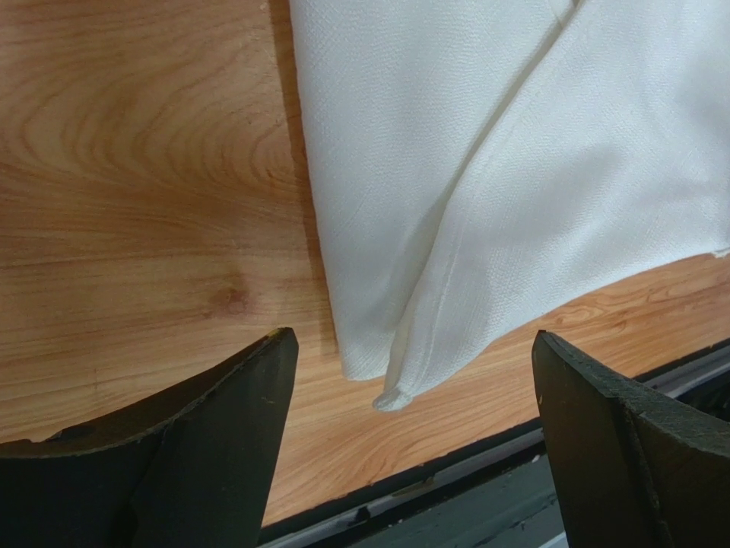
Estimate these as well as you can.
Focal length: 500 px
am i right that the spot at (393, 483) is further from camera than the napkin at (517, 172)
True or false? True.
Estimate how far from the lens the spot at (463, 469) is. (Unit: mm) 302
Which of these two is further from the camera: the spot at (265, 450), the spot at (407, 325)? spot at (407, 325)
distance camera the spot at (58, 161)
(Unit: mm) 127
Next: the spot at (496, 451) or the spot at (569, 250), which is closer to the camera? spot at (569, 250)
